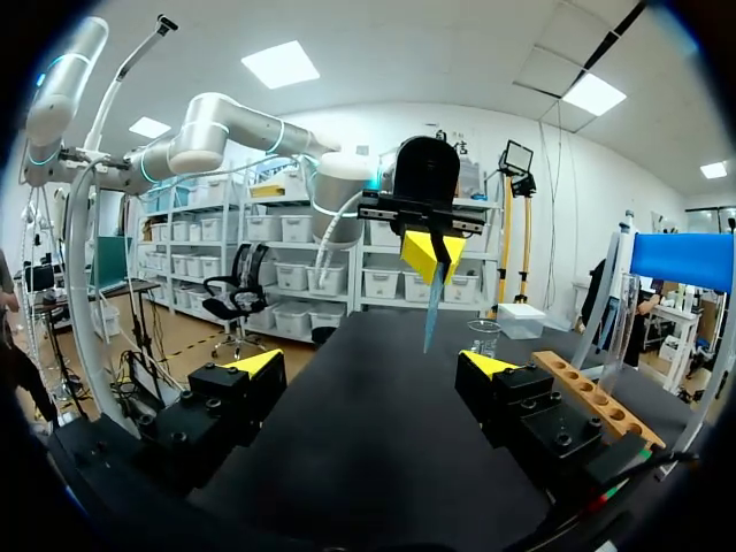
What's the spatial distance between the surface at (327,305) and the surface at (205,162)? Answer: 2.01 m
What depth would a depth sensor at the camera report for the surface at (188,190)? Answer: 2.47 m
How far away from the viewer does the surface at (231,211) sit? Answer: 2.25 m
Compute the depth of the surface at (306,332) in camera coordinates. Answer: 2.10 m
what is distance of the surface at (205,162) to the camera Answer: 0.39 m
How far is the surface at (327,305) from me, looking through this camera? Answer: 2.31 m
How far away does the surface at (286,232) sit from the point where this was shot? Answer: 2.03 m
